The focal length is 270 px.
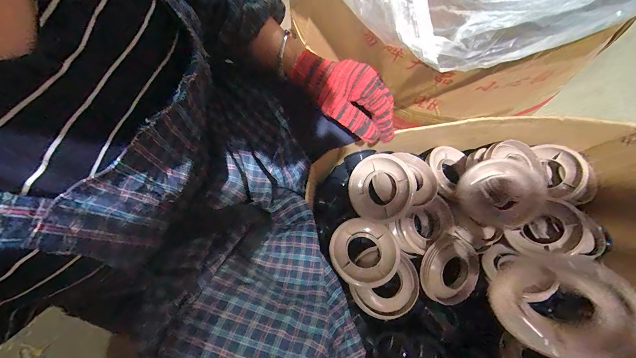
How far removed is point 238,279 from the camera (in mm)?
354

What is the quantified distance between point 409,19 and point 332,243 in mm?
386

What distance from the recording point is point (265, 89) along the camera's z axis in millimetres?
391

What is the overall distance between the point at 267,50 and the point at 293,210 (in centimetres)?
23.3

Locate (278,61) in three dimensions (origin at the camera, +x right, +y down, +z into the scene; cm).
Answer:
(-5.4, -16.1, 36.9)

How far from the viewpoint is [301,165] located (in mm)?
478

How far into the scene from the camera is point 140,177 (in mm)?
218

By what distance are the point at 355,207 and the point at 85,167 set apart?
416 mm

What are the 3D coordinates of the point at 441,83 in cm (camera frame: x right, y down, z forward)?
(17.5, -13.6, 38.5)

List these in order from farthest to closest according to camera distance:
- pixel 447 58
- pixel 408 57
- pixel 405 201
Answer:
pixel 405 201 > pixel 408 57 > pixel 447 58

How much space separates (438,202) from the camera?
0.55 metres

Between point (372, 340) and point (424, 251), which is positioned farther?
point (424, 251)

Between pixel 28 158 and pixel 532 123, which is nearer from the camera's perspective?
pixel 28 158

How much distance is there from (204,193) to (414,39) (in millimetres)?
318

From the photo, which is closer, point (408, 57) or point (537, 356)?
point (408, 57)

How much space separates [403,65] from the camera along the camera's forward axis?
0.40m

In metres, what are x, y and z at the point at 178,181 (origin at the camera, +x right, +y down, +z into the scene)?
(-0.134, 0.003, 0.260)

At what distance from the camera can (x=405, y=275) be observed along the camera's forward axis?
0.51 meters

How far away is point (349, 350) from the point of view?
36.2cm

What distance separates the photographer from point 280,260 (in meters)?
0.41

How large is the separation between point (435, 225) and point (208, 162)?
45.6 cm

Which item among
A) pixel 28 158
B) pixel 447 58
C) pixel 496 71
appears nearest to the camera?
pixel 28 158

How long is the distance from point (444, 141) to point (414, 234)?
20.1 centimetres
